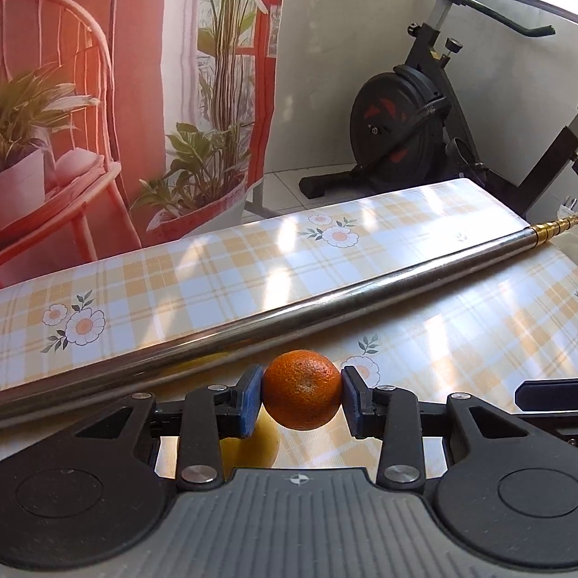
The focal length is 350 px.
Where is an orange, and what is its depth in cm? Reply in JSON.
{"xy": [301, 389], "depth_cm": 12.5}
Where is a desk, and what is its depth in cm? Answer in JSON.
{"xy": [467, 348], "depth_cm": 27.3}
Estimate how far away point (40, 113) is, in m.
0.321
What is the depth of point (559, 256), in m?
0.397
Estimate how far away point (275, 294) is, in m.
0.295
